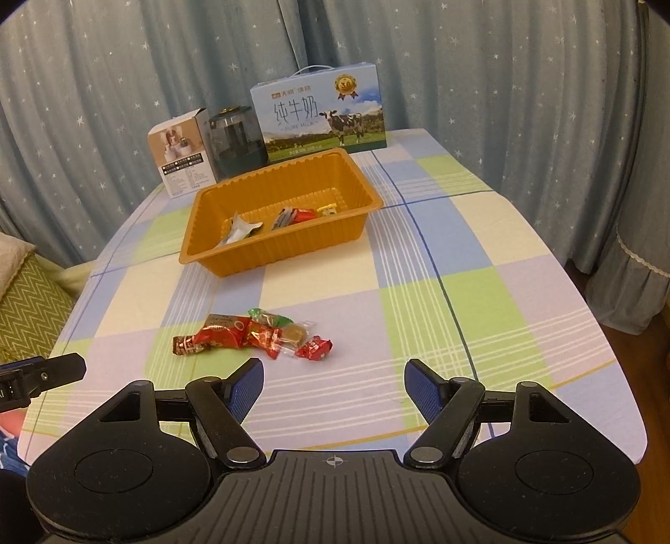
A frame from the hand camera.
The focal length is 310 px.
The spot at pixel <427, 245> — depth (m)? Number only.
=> 0.401
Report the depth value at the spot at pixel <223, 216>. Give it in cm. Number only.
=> 52.9
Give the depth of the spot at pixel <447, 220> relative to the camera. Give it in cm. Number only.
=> 43.2
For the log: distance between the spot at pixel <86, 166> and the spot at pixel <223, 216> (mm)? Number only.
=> 750
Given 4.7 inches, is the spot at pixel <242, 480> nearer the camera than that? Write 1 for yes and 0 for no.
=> 1
